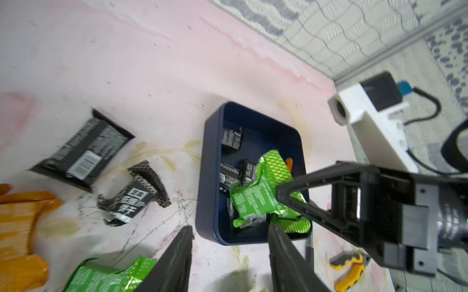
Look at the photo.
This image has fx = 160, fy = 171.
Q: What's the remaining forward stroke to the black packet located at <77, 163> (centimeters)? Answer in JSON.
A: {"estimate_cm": 8.0}
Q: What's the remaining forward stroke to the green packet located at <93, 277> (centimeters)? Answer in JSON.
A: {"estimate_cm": 1.9}
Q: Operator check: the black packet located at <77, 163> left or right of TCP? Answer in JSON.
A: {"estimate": "left"}
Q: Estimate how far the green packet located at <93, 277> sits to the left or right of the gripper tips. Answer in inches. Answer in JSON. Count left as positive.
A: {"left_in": 4.9}
